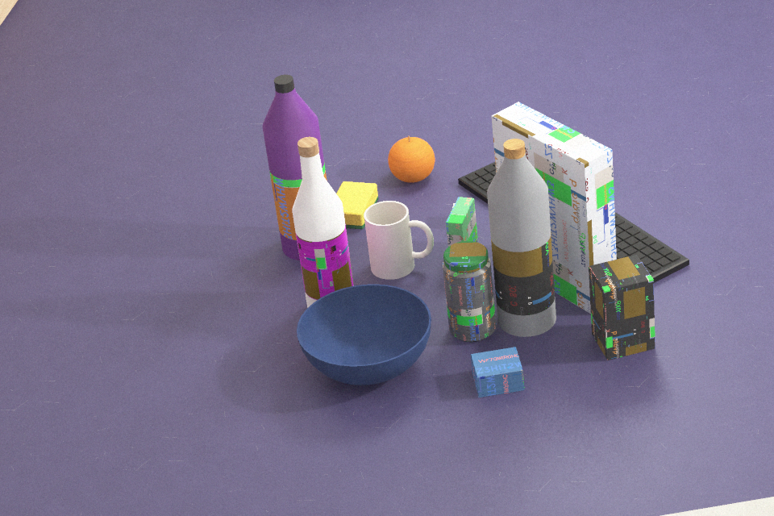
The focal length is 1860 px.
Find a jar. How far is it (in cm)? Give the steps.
Pixel: (469, 291)
Endpoints: (464, 241), (473, 341)
Span in pixels = √((473 - 464)² + (341 - 241)²) = 100 px
Real span ≈ 15.3 cm
Distance = focal length × real span / span in pixels = 1860 × 15.3 / 100 = 284.6 cm
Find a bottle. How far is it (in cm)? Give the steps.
Pixel: (320, 229)
Endpoints: (294, 224), (343, 216)
Span in pixels = √((343 - 294)² + (224 - 216)²) = 50 px
Real span ≈ 7.5 cm
Distance = focal length × real span / span in pixels = 1860 × 7.5 / 50 = 279.0 cm
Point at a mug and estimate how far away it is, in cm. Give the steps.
Pixel: (393, 239)
Endpoints: (395, 202), (405, 275)
Span in pixels = √((405 - 395)² + (275 - 202)²) = 74 px
Real span ≈ 11.7 cm
Distance = focal length × real span / span in pixels = 1860 × 11.7 / 74 = 294.1 cm
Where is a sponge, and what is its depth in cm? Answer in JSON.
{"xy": [356, 201], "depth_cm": 307.7}
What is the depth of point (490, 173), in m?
3.137
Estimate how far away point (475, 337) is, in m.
2.775
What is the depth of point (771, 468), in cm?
249.4
